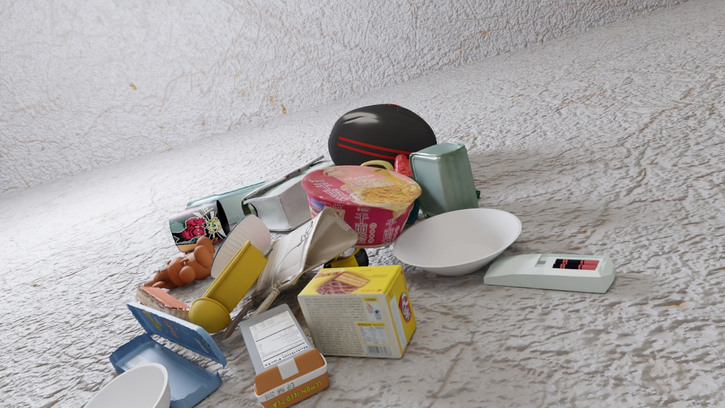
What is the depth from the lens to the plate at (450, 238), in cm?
71.0
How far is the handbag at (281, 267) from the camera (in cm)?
69.9
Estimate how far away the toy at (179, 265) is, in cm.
89.3
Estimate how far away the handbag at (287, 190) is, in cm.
108.4
